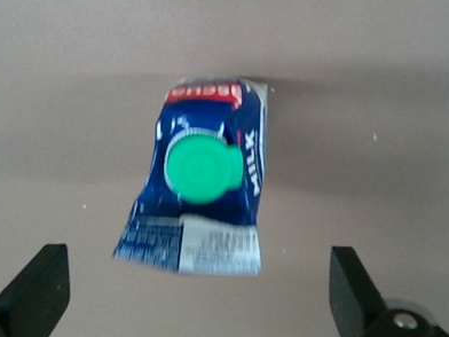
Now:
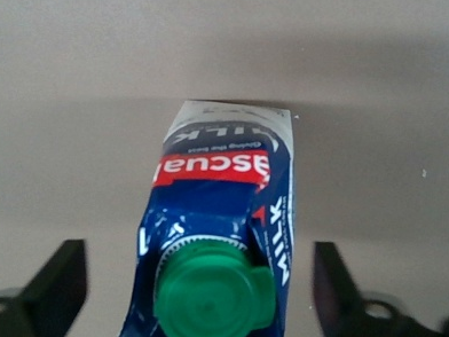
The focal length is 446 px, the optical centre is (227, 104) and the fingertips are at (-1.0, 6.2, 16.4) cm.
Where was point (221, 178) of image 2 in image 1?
[209, 99]
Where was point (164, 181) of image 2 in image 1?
[171, 100]
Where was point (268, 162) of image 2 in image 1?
[241, 91]
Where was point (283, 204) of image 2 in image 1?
[255, 137]
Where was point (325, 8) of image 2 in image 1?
[296, 3]
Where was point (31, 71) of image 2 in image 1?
[58, 52]
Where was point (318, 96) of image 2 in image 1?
[290, 73]
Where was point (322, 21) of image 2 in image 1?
[293, 13]
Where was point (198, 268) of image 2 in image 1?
[193, 147]
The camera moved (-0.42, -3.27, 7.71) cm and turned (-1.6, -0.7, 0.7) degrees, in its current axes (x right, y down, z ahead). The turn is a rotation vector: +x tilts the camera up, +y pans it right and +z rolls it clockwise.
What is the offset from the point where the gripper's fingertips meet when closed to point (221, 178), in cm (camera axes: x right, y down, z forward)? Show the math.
In image 1: (209, 99)
Lens distortion: small
Corrected for the turn = (209, 99) rotated by (1.6, 0.7, -0.7) degrees = (214, 87)
Disparity in y = 87 - 178 = -91 px
Pixels from centre = 87 - 104 = -17 px
Depth = (focal length * move down - pixels from centre * move ahead) / disparity = (446 * (-3.27) - (-17) * 7.71) / (-91) = (-1458.42 - (-131.07)) / (-91) = -1327.35 / (-91) = 14.6 cm
Right of the camera = (x - centre x) * depth / focal length = (221 - 227) * 14.6 / 446 = -0.2 cm
Down from the camera = (y - centre y) * depth / focal length = (178 - 104) * 14.6 / 446 = 2.4 cm
Offset = (right, down, depth) - fingertips = (-0.2, 2.4, 14.6) - (-1.0, 6.2, 16.4) = (0.8, -3.8, -1.8) cm
Would closing now pinch that exact spot? no
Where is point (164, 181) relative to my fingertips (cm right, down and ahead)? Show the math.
In image 1: (171, 100)
Lens distortion: small
Corrected for the turn = (171, 100) rotated by (1.6, 0.7, -0.7) degrees = (176, 88)
Disparity in y = 88 - 181 = -93 px
Pixels from centre = 88 - 104 = -16 px
Depth = (focal length * move down - pixels from centre * move ahead) / disparity = (446 * (-3.27) - (-16) * 7.71) / (-93) = (-1458.42 - (-123.36)) / (-93) = -1335.06 / (-93) = 14.4 cm
Right of the camera = (x - centre x) * depth / focal length = (164 - 227) * 14.4 / 446 = -2.0 cm
Down from the camera = (y - centre y) * depth / focal length = (181 - 104) * 14.4 / 446 = 2.5 cm
Offset = (right, down, depth) - fingertips = (-2.0, 2.5, 14.4) - (-1.0, 6.2, 16.4) = (-1.0, -3.7, -2.0) cm
Would closing now pinch that exact spot? no
